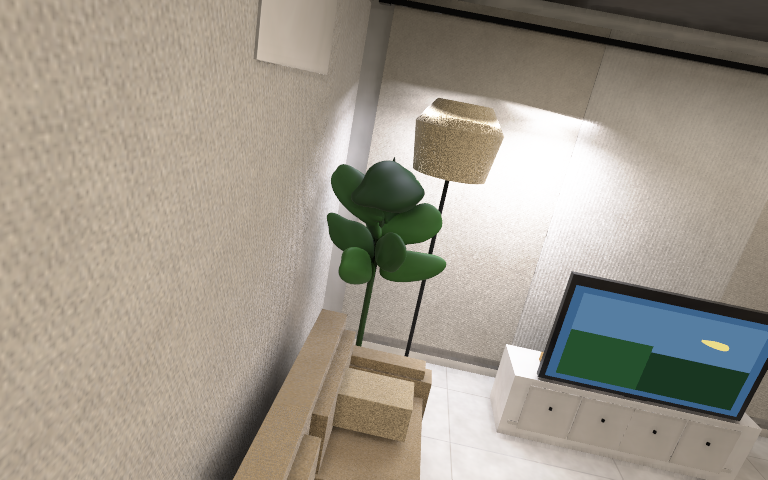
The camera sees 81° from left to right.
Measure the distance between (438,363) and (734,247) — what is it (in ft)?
8.09

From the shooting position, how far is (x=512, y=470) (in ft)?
9.74

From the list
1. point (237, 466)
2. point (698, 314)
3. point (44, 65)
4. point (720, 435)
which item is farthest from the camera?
point (720, 435)

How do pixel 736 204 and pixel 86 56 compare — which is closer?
pixel 86 56

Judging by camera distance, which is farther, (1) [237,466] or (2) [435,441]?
(2) [435,441]

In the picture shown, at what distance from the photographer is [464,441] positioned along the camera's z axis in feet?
10.31

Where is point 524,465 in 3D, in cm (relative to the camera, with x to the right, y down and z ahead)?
(94.6, 151.8, 303.2)

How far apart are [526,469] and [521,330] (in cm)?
111.0

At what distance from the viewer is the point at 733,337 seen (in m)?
2.89

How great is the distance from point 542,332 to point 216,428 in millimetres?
2874

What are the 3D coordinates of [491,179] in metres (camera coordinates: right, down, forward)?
(0.819, -0.461, 3.433)

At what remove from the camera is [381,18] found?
127.95 inches

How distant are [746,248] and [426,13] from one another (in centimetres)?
294.7

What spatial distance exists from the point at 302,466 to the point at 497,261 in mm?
2431

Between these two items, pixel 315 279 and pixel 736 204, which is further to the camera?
pixel 736 204

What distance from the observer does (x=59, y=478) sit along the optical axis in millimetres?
817

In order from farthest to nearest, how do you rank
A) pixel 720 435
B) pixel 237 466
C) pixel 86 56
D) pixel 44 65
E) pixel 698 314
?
1. pixel 720 435
2. pixel 698 314
3. pixel 237 466
4. pixel 86 56
5. pixel 44 65

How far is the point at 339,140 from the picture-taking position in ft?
9.35

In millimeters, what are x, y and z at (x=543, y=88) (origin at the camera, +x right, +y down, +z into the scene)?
(1135, -1078, 3205)

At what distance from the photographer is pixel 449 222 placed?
356.6 centimetres

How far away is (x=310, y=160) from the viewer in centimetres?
219.9

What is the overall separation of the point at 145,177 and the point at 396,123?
2666 millimetres

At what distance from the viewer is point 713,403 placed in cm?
304.3
